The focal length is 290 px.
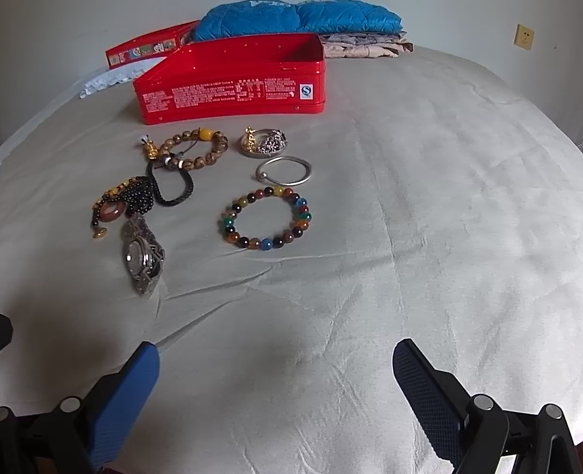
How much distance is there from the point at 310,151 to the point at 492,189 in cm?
19.2

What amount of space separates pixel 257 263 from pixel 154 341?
83mm

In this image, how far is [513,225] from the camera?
213mm

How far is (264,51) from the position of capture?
1.512 feet

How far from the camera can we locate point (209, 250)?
198mm

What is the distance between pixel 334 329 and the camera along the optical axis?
15.8 centimetres

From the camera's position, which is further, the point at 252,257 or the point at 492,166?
the point at 492,166

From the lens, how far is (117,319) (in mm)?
161

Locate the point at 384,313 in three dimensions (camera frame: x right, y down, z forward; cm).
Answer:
(5.6, 4.5, 16.4)

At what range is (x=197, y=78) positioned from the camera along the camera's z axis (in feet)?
0.982

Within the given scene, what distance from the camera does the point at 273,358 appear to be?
0.147 metres

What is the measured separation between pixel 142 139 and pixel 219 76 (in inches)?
4.54

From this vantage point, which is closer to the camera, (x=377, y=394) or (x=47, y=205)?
(x=377, y=394)

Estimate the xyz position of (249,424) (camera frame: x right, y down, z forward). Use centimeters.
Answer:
(-2.0, 9.4, 12.4)

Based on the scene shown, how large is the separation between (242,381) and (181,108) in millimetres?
329

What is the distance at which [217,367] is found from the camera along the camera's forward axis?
0.470 feet

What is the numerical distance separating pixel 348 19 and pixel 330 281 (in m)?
0.595

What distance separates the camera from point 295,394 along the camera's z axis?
5.28 inches

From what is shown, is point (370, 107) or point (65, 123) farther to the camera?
point (65, 123)

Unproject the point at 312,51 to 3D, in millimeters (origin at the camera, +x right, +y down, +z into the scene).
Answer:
(41, -336, 448)

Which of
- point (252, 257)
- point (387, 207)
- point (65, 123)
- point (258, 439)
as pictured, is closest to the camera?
point (258, 439)

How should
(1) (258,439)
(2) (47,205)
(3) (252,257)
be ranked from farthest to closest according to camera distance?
(2) (47,205) → (3) (252,257) → (1) (258,439)

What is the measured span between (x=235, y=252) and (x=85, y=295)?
0.120 m
